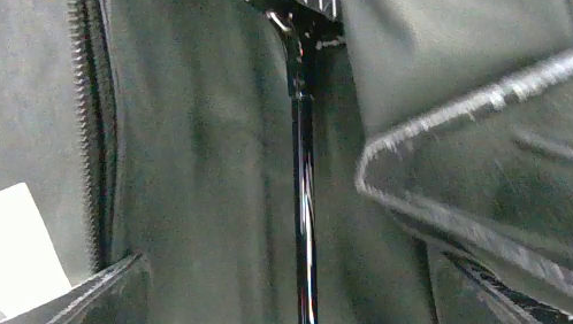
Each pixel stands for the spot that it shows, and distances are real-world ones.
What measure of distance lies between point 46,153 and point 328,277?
140mm

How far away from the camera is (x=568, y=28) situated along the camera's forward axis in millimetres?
96

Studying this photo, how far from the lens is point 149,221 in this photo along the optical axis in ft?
0.71

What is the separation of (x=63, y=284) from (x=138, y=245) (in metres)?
0.04

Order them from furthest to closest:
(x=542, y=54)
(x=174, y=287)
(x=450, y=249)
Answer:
1. (x=174, y=287)
2. (x=450, y=249)
3. (x=542, y=54)

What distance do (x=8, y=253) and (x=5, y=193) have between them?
0.03 m

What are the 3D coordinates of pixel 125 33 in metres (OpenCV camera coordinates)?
(-0.070, -0.056, 0.225)

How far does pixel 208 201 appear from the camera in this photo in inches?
8.80

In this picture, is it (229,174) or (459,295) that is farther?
(229,174)

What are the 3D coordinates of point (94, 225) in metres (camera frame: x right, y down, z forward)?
(-0.085, 0.029, 0.222)

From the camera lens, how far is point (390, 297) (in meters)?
0.22

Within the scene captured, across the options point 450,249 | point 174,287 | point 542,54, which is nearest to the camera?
point 542,54

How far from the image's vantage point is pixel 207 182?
0.738ft

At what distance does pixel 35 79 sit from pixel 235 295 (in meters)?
0.14

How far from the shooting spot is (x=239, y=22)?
23.4 centimetres

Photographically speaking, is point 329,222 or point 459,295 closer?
point 459,295

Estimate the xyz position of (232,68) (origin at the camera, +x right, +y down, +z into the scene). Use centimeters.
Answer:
(-2.4, -4.2, 23.1)

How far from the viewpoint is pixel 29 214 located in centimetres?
22.2

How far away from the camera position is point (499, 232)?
10.6 cm

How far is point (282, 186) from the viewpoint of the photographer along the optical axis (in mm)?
230

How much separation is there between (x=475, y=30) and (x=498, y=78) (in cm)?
1.1

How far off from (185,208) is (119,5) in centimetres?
9.4
